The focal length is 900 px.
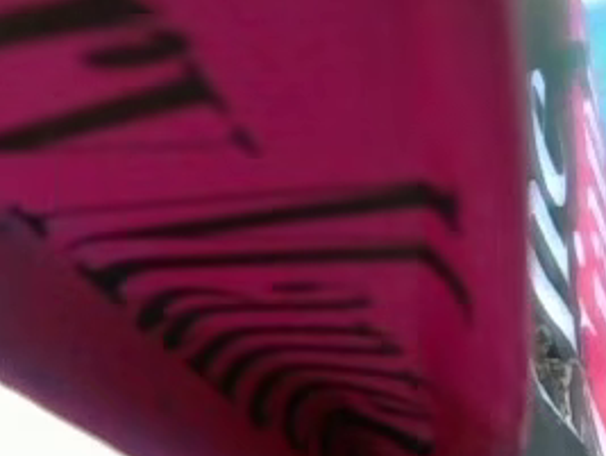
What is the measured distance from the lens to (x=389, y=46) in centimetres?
4.7

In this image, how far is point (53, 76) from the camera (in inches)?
1.83

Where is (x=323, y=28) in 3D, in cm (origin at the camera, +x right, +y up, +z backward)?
(0.1, 1.0, -4.6)

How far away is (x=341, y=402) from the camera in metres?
0.061

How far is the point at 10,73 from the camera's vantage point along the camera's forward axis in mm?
46

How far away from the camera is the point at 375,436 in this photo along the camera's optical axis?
0.063m

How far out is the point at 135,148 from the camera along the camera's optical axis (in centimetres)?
4.9

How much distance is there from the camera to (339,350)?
5.8 cm

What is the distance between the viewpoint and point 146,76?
0.154ft

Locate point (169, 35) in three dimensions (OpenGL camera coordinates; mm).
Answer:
(-7, 10, -46)

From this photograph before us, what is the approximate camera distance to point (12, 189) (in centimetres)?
5.0
